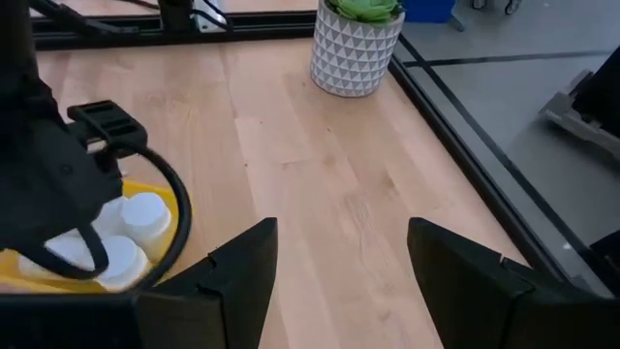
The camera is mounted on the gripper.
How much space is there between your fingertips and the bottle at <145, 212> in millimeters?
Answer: 221
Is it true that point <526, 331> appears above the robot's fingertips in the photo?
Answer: no
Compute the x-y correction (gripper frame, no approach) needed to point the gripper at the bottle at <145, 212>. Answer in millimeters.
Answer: left: 154 and down: 67
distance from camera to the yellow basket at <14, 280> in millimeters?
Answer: 283
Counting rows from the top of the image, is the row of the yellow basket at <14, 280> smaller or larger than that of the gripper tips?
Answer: larger
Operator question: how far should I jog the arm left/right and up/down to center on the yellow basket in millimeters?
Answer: left: 282 and down: 132
